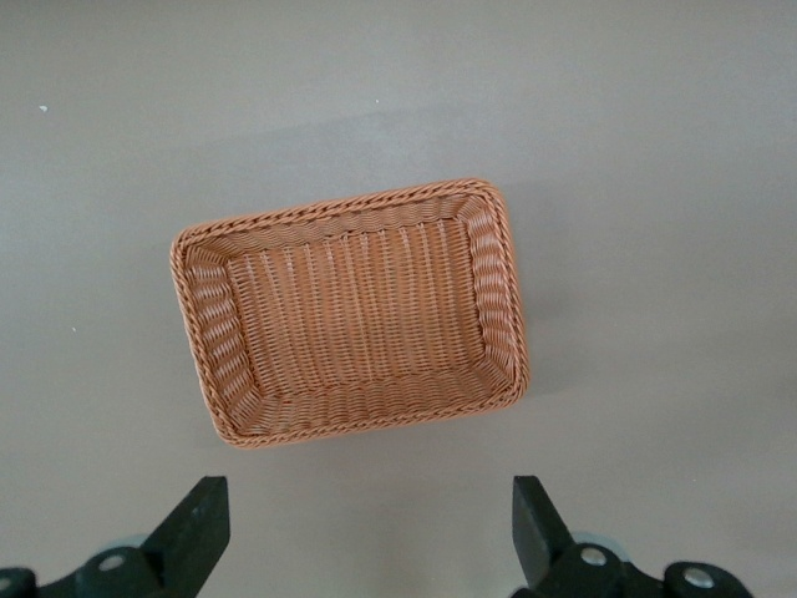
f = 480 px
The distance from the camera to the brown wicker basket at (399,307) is 55.3cm.
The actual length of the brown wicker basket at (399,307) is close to 34.0cm.
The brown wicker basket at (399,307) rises 6.1cm from the work surface.
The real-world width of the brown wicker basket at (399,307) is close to 24.0cm.
